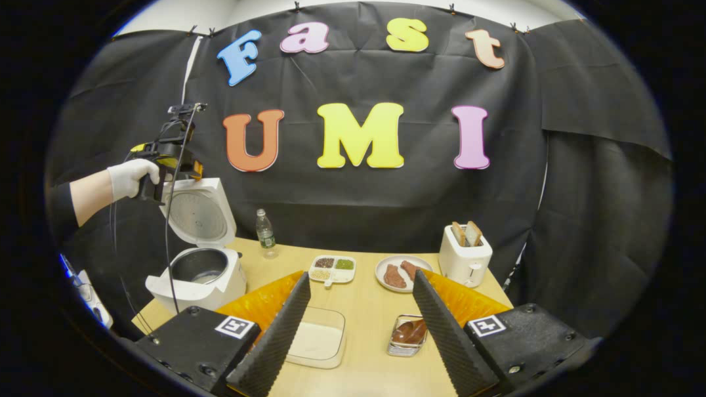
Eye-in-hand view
Q: Is the spot at (423, 114) or is the spot at (339, 249) the farther one from the camera?
A: The spot at (339, 249)
Q: Estimate the true distance between the spot at (339, 249) and the spot at (488, 189). No need to be exact. Spell it out.
A: Seventy-five centimetres
Q: What's the distance to the spot at (201, 182) from the camera position? No need to be exact. Spell it out.
A: Forty-six centimetres
